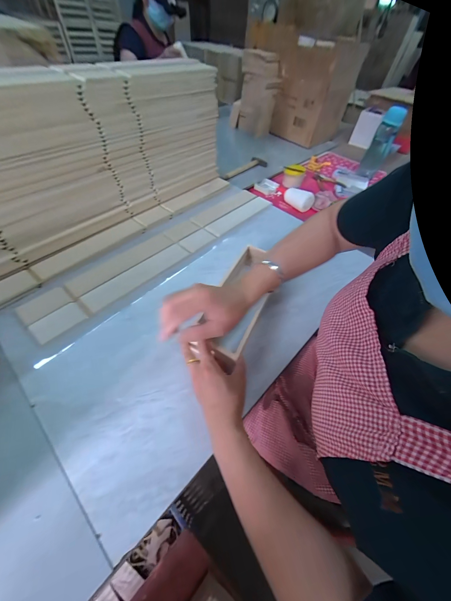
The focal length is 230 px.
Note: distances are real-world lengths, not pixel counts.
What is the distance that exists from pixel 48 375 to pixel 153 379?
175 mm

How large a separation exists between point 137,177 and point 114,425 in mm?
591

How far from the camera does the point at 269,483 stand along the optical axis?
0.862 feet

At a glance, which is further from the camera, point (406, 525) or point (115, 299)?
point (115, 299)

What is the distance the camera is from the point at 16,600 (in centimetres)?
24.5

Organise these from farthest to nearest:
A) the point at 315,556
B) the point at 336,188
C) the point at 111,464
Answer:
the point at 336,188
the point at 111,464
the point at 315,556

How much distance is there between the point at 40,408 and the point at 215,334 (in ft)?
1.005

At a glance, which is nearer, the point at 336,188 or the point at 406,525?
the point at 406,525

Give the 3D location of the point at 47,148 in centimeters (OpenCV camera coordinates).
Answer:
(-34.3, -29.2, 43.7)

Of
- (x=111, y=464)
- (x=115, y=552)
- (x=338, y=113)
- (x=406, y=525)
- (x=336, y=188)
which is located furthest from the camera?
(x=338, y=113)

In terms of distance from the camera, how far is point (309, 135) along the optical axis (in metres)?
1.089

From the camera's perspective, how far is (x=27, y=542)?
27.4cm

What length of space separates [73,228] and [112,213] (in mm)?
103

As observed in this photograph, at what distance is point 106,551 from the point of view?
27.4 cm

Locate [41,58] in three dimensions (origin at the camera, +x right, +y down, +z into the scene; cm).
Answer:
(-52.7, -69.6, 65.2)

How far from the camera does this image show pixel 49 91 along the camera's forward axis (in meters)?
0.394

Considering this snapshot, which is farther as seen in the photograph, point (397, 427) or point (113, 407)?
point (113, 407)

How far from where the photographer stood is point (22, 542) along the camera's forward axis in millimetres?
273

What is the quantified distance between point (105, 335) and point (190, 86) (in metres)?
0.652

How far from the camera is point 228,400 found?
0.325 metres

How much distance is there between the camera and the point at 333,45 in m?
0.887

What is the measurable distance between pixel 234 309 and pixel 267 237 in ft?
1.356

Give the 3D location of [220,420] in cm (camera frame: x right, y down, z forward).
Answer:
(-0.7, 16.4, 31.1)
